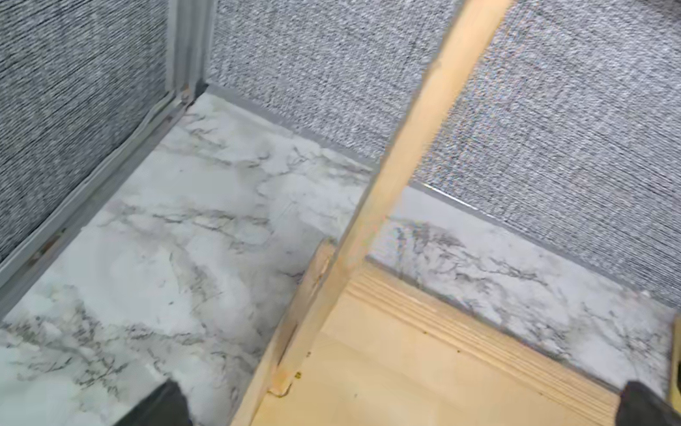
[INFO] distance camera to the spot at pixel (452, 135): 632 mm
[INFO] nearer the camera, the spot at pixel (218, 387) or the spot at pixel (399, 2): the spot at pixel (218, 387)
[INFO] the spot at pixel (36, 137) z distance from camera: 461 mm
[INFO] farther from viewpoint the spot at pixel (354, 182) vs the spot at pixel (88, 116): the spot at pixel (354, 182)
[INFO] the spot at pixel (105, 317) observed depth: 447 mm
